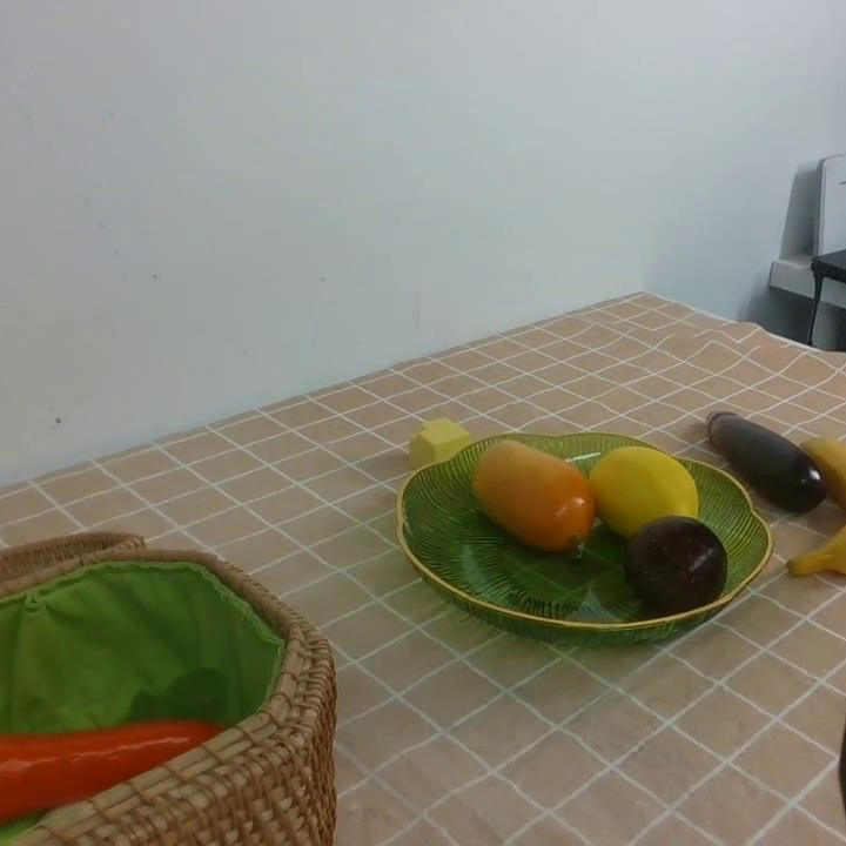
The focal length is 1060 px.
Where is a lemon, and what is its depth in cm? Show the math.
Location: (644, 489)
Endpoints: (596, 502), (687, 472)
Apparent span = √((687 - 596)² + (502 - 472)²) = 96 px
Real span ≈ 6.5 cm
Depth = focal length × real span / apparent span = 1060 × 6.5 / 96 = 71.8 cm
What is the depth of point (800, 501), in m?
0.79
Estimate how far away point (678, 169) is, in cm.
121.4
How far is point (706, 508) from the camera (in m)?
0.74
